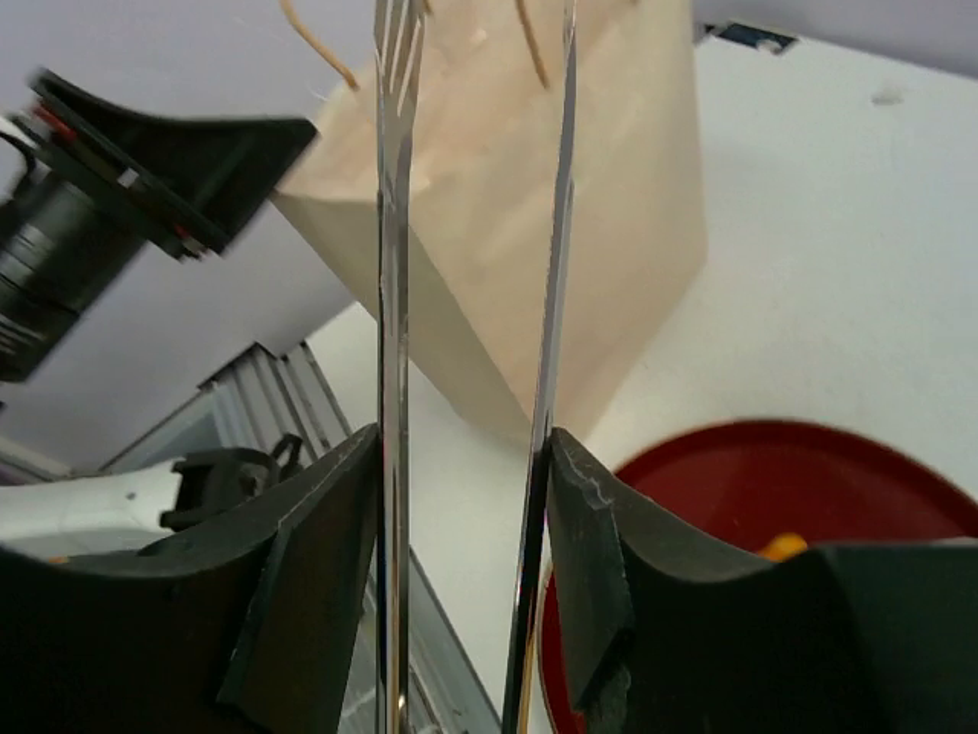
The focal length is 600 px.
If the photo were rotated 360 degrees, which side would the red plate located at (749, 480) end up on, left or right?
right

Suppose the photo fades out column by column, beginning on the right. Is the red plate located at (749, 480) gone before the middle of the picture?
yes

